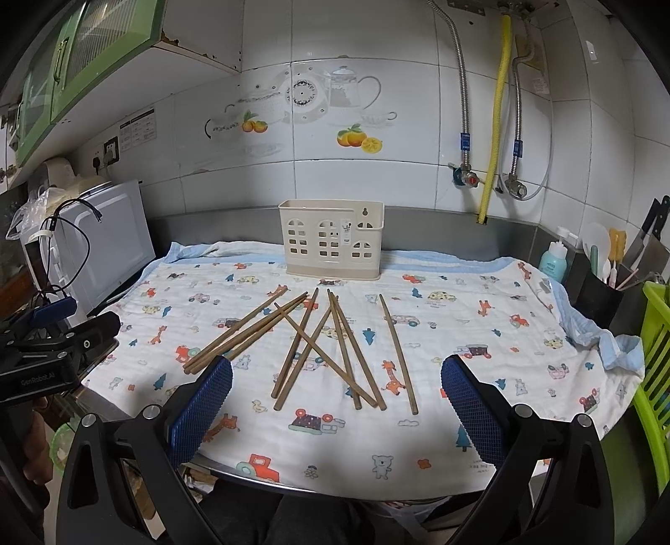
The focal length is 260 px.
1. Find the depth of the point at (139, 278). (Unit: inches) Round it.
22
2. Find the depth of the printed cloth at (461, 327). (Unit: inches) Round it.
15
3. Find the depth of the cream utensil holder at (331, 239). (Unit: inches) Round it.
19
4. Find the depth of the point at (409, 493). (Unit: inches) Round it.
7
